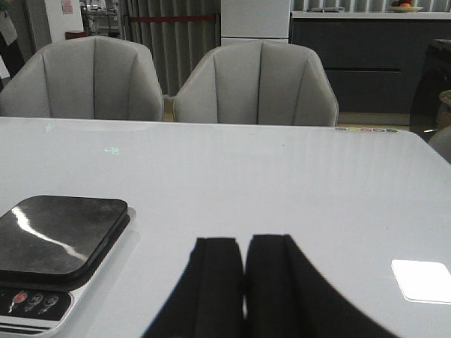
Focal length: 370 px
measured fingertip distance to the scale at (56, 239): 334mm.
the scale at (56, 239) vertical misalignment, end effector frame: 140mm down.
